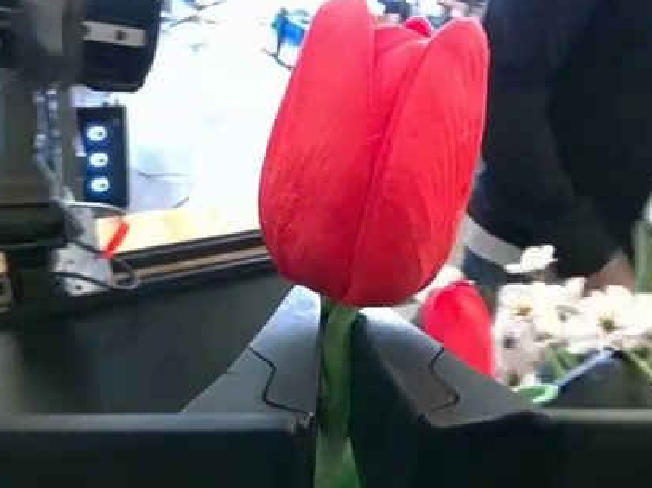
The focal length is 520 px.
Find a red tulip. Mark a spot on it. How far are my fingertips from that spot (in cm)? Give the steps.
Where the fingertips would meet: at (338, 311), depth ≈ 10.9 cm
Red tulip: at (380, 116), depth ≈ 8.1 cm
Ahead = object depth − fingertip depth = 8.1 − 10.9 = -2.8 cm
Right of the fingertips ≈ 0.4 cm
Down from the fingertips ≈ -3.5 cm
Distance = √(ahead² + right² + down²) = √((-2.8)² + 0.4² + (-3.5)²) = 4.5 cm
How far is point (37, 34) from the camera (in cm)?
22.0
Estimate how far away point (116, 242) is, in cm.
61.9
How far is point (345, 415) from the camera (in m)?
0.09
